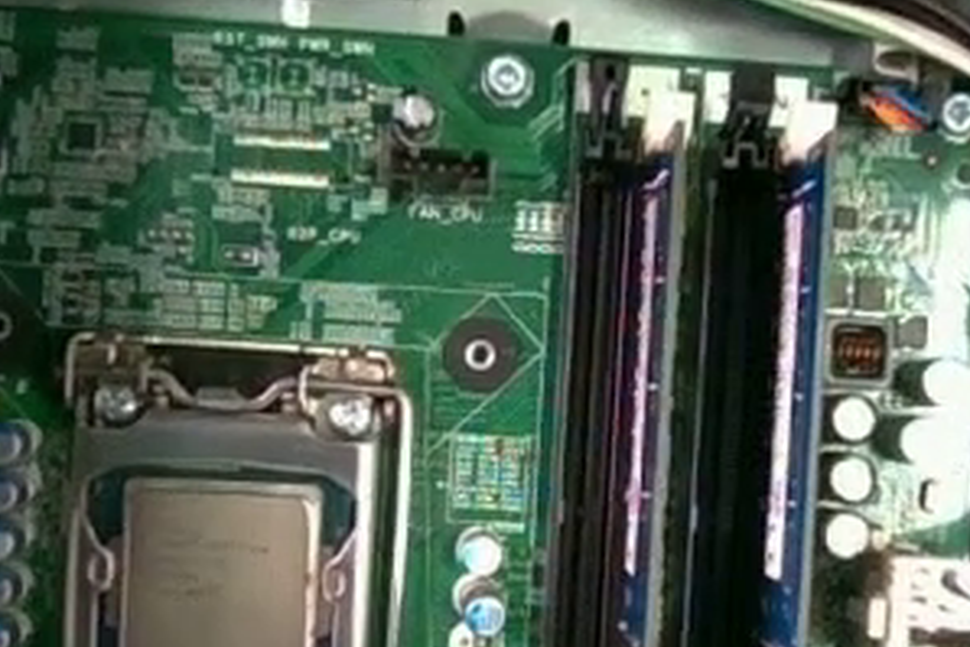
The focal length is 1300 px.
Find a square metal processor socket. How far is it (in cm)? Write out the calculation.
Location: (232, 586)
Edge pixels: (118, 588), (317, 588)
Size in the image = 317 - 118 = 199 px
Real size: about 3.0 cm
Distance from the camera = focal length * real size / size in the image = 1300 * 3.0 / 199 = 19.6 cm
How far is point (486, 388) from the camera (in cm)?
20.3
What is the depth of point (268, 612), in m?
0.20
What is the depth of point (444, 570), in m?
0.20
